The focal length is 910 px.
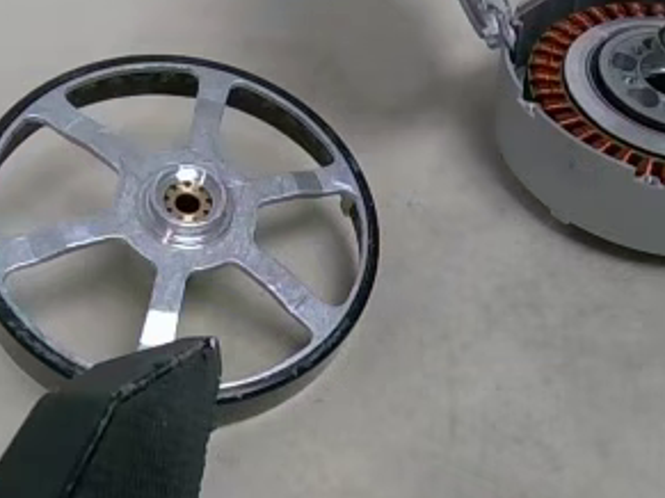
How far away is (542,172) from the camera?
0.21 m

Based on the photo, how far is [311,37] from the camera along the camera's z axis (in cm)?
25.1

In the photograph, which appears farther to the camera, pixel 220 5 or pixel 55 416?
pixel 220 5

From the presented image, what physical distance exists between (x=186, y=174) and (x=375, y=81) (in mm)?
78

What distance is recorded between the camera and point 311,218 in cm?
20.8

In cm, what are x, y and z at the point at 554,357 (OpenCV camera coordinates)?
(4.8, 2.3, 19.0)

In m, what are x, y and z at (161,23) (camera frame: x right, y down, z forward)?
(-0.045, -0.060, 0.250)

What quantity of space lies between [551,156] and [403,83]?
5.6cm

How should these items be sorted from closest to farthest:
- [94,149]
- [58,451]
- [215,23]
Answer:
[58,451], [94,149], [215,23]

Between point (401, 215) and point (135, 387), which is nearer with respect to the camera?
point (135, 387)

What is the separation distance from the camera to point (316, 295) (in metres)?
0.20

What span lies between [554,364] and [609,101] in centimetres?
6.5

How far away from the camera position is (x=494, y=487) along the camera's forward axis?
0.17 meters

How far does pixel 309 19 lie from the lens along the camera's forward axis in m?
0.26

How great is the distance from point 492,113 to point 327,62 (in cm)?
4.6

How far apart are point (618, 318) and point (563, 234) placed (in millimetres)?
26

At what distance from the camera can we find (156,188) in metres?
0.18

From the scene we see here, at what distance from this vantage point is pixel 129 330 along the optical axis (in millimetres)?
190

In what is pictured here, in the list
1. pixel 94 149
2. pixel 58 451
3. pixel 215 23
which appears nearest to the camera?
pixel 58 451

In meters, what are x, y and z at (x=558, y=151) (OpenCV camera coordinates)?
(0.051, -0.022, 0.200)

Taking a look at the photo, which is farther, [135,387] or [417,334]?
[417,334]

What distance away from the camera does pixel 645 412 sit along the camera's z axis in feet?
0.59
